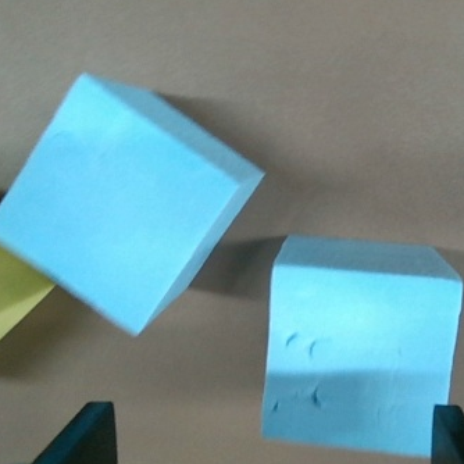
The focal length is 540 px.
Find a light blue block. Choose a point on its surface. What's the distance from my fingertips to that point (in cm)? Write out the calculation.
Where the fingertips would meet: at (273, 434), depth ≈ 16.4 cm
Light blue block: at (363, 311), depth ≈ 16.8 cm
Ahead = object depth − fingertip depth = 16.8 − 16.4 = 0.4 cm
Right of the fingertips ≈ 2.8 cm
Down from the fingertips ≈ -3.7 cm
Distance = √(ahead² + right² + down²) = √(0.4² + 2.8² + (-3.7)²) = 4.7 cm
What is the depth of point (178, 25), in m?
0.215
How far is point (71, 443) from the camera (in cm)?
12.6
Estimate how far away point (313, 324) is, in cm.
17.0
